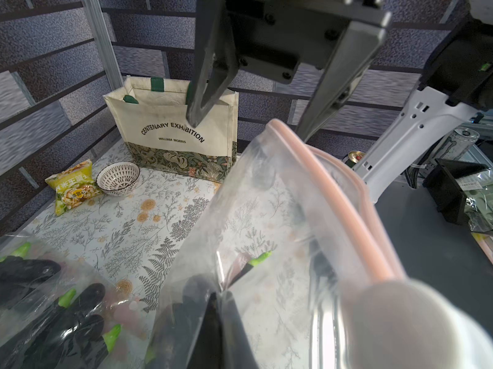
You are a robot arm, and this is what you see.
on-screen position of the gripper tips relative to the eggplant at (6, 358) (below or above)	above
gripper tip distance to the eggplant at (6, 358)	44.5 centimetres
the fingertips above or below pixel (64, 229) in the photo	below
